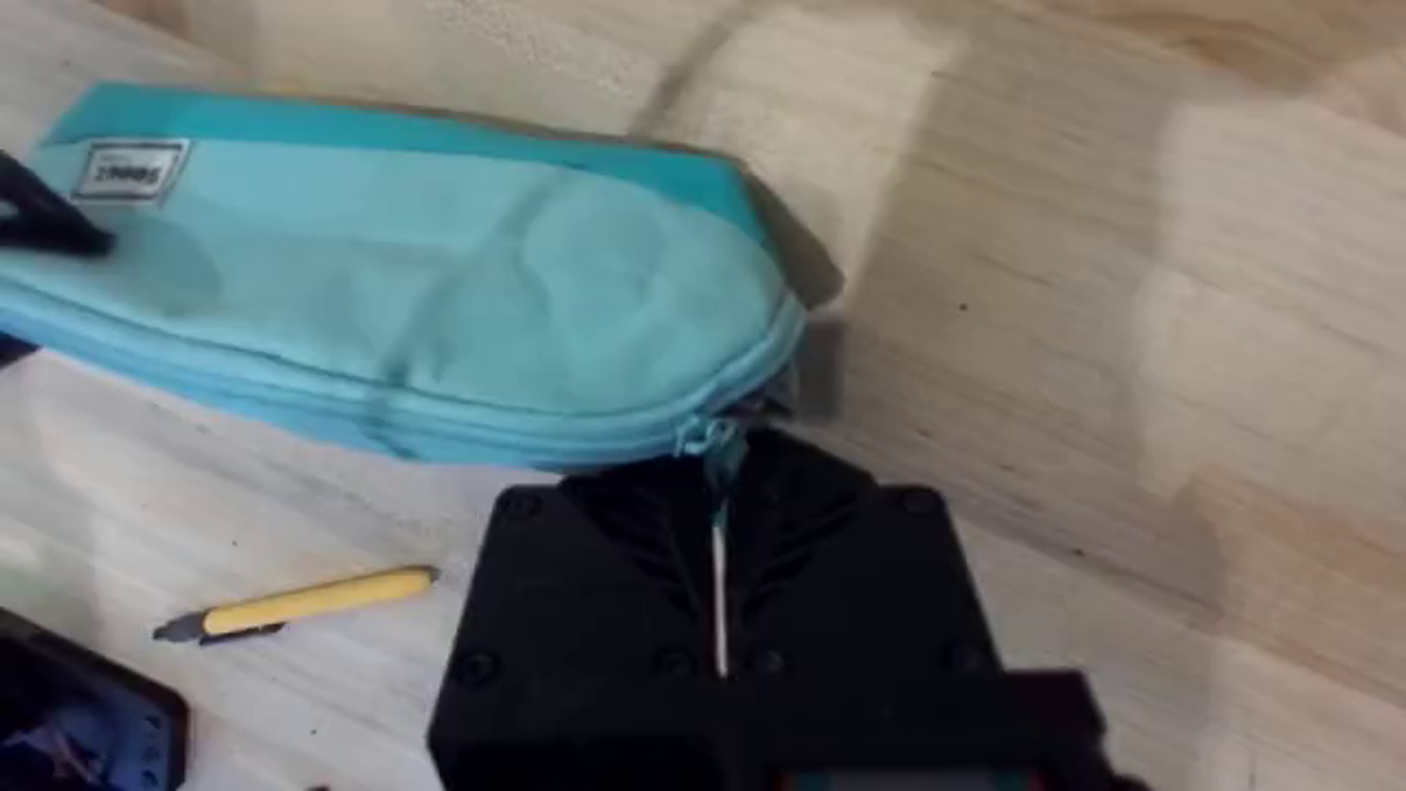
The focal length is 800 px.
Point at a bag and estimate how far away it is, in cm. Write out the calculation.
Location: (418, 262)
Endpoints: (117, 246), (801, 338)
Size in pixels = sqrt((801 - 117)**2 + (338 - 246)**2) = 690 px
Actual size ~ 17.8 cm
Depth = focal length * actual size / size in pixels = 800 * 17.8 / 690 = 20.6 cm
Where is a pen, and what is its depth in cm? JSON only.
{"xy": [297, 605], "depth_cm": 31.9}
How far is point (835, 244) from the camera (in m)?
0.225
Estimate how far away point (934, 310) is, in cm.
22.6
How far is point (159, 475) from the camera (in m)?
0.318
